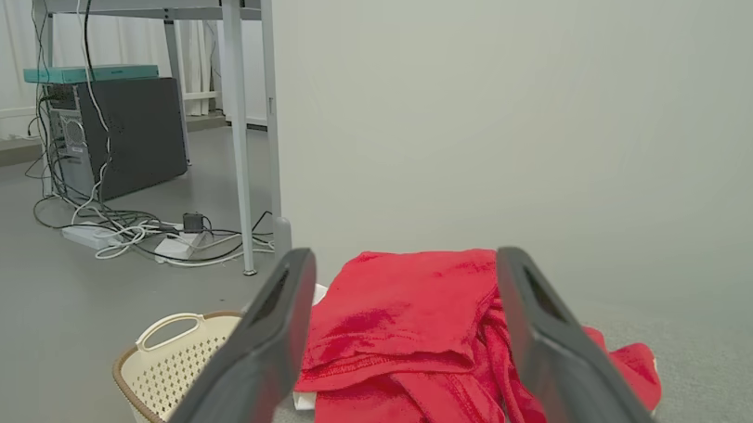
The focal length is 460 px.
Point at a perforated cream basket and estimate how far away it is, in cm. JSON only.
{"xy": [158, 368], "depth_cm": 73.7}
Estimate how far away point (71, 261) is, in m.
1.306
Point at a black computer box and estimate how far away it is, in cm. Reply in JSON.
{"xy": [137, 101], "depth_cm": 179.6}
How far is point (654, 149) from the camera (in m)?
0.687
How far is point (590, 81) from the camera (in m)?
0.693
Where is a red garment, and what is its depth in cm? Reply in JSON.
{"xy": [409, 368], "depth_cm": 27.2}
